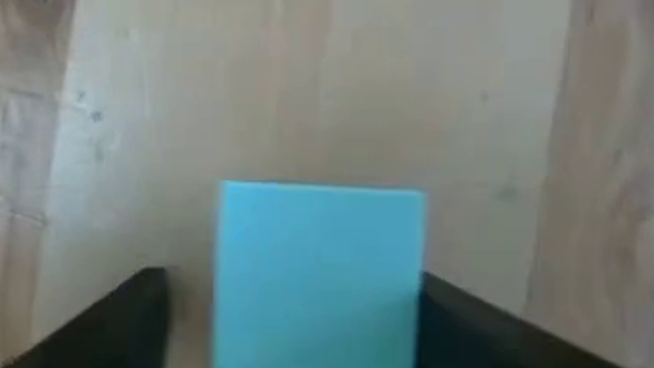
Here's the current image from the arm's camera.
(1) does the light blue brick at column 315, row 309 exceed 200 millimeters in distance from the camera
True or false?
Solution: False.
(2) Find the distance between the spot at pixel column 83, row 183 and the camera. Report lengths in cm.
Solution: 10.5 centimeters.
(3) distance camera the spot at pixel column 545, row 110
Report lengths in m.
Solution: 0.119 meters.
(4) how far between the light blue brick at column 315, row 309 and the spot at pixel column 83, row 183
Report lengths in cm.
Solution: 4.7 centimeters.
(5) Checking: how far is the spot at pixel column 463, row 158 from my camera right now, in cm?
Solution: 11.6 centimeters.
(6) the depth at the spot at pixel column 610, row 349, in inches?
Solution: 4.9 inches.
